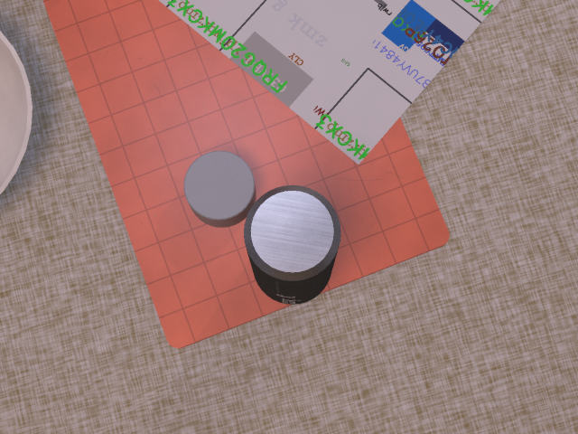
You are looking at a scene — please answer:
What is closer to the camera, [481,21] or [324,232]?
[324,232]

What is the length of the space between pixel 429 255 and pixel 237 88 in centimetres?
17.5

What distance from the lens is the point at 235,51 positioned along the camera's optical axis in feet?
2.310

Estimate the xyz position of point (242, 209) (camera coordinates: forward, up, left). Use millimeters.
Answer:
(654, 5, 30)

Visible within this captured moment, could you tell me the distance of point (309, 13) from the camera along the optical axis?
27.93 inches

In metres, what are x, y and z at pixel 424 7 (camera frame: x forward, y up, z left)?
(0.710, 0.148, -0.096)

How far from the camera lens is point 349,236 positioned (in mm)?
680

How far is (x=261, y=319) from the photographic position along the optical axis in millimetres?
672

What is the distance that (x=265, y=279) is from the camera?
1.892 feet

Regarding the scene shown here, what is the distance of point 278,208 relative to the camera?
0.547 m

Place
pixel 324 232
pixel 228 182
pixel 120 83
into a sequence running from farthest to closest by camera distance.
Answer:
pixel 120 83 → pixel 228 182 → pixel 324 232

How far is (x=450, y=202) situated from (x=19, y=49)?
0.320m

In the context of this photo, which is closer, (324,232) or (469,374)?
(324,232)

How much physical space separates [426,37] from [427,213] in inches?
4.96

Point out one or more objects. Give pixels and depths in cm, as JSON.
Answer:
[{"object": "can", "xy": [292, 243], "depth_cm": 54.3}]

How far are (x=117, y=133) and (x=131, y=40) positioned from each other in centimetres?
6.8

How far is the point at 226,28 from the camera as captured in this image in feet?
2.321

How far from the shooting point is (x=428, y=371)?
0.665m
